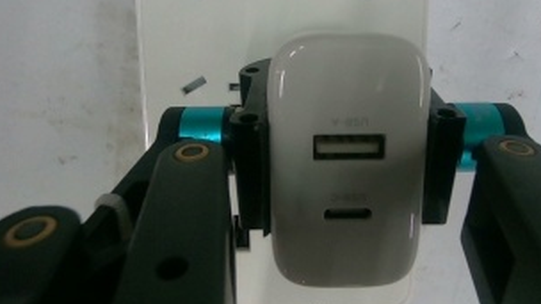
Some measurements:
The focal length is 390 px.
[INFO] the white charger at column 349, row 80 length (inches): 2.4
